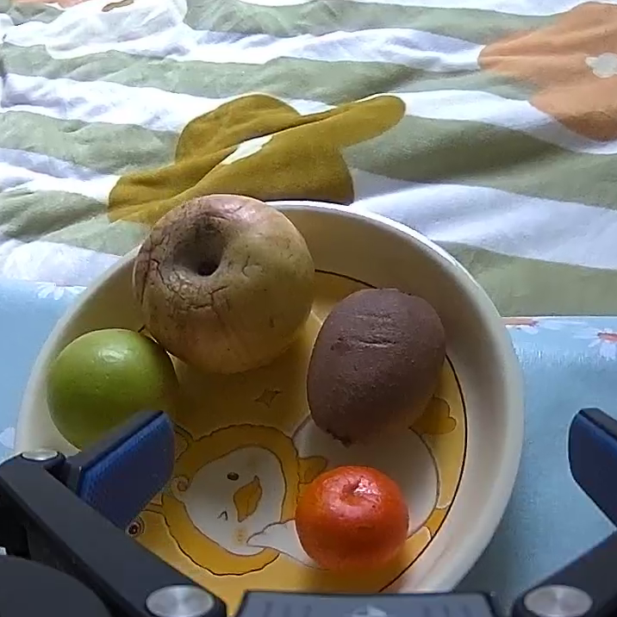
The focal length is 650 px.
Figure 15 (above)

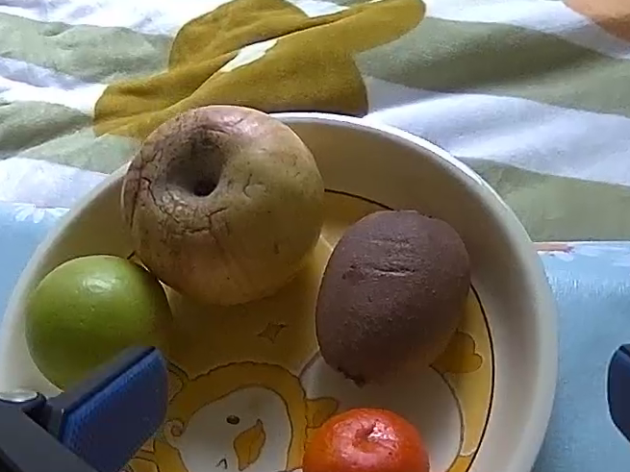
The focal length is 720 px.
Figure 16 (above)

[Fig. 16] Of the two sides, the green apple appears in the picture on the left.
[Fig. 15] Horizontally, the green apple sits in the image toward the left.
